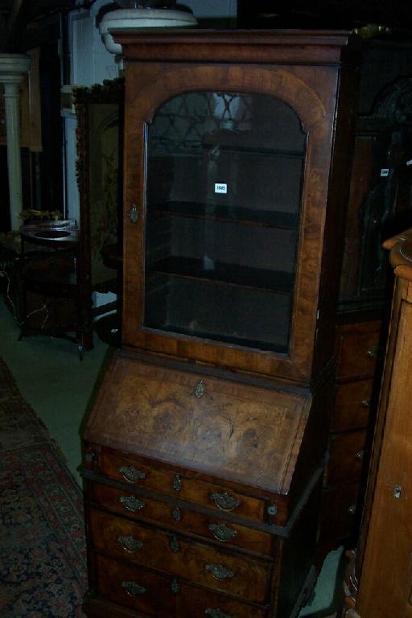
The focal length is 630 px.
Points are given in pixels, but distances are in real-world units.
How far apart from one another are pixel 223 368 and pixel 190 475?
0.35 metres

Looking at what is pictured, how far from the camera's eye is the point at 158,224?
207cm

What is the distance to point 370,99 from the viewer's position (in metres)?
2.11

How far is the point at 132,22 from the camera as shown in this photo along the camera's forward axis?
3.04 meters

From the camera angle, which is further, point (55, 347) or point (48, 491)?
point (55, 347)

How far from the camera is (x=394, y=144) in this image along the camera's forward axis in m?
2.21

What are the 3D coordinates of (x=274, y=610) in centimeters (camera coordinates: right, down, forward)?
(21, 94, 195)

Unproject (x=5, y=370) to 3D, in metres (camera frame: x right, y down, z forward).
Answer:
(-1.40, 0.43, 4.35)

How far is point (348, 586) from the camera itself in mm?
1499

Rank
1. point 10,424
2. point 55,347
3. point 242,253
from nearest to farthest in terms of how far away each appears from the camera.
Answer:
point 242,253
point 10,424
point 55,347

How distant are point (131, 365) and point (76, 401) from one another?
196 cm

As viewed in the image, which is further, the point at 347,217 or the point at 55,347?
the point at 55,347

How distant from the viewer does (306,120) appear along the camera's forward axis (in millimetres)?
1677

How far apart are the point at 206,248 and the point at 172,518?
2.96 feet

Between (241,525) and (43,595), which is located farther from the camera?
(43,595)

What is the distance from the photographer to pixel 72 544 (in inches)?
107

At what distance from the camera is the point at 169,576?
2.09 meters

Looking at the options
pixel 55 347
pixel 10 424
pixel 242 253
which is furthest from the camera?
pixel 55 347

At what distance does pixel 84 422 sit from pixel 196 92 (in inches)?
93.8

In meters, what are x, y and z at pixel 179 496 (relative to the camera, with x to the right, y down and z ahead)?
(-0.09, 0.60, 1.99)

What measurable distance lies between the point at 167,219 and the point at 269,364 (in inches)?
24.2

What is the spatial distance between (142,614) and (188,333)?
1021 mm

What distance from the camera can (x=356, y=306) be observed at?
2326 mm
